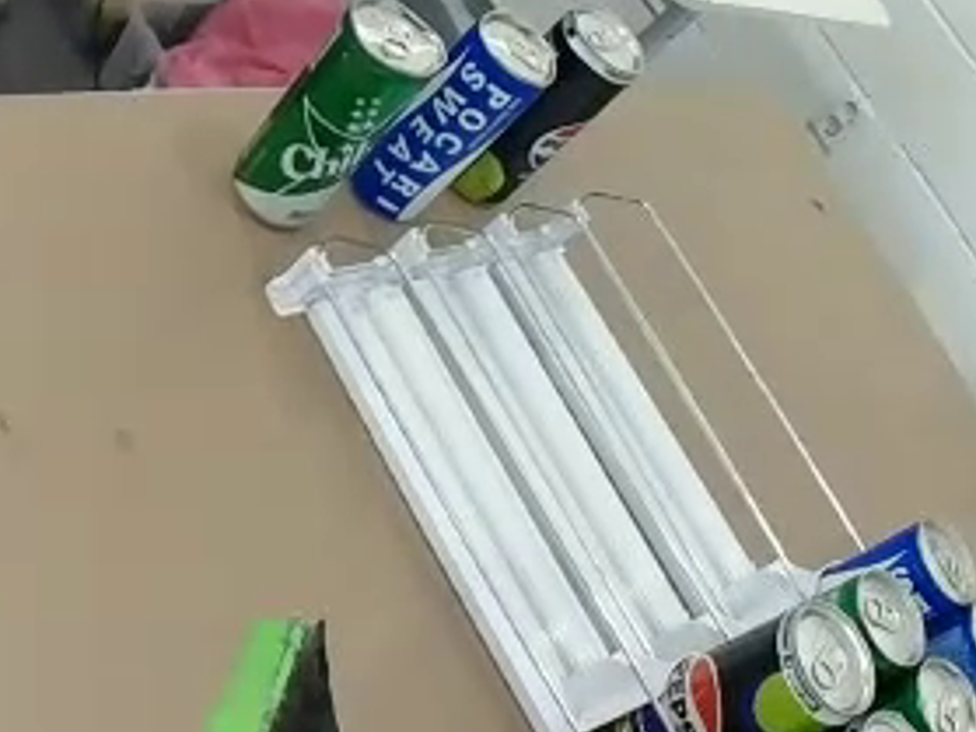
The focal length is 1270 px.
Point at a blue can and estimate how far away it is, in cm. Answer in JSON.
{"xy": [494, 78], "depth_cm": 65.5}
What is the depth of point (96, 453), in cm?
52.0
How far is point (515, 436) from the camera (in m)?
0.67
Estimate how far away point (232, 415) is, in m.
0.58
